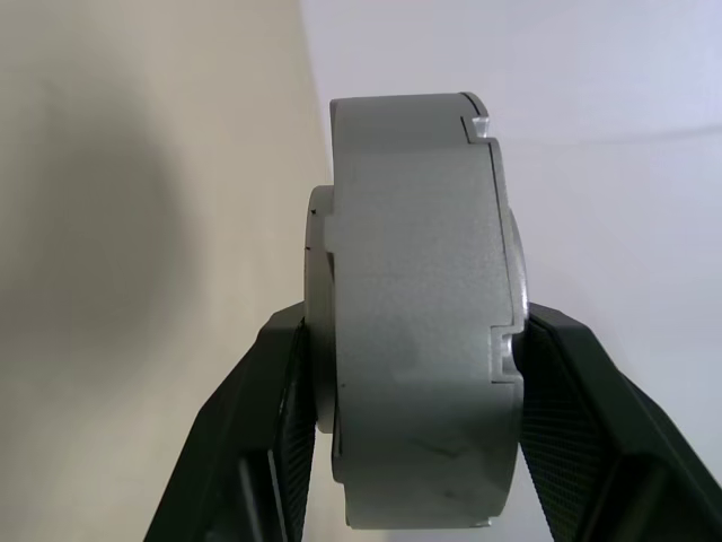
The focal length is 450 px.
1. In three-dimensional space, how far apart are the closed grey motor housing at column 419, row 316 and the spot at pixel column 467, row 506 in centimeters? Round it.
4 cm
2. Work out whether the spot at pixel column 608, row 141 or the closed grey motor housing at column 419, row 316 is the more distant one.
The spot at pixel column 608, row 141
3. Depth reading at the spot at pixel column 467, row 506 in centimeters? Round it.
8 cm
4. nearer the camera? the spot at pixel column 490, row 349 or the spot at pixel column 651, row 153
The spot at pixel column 490, row 349
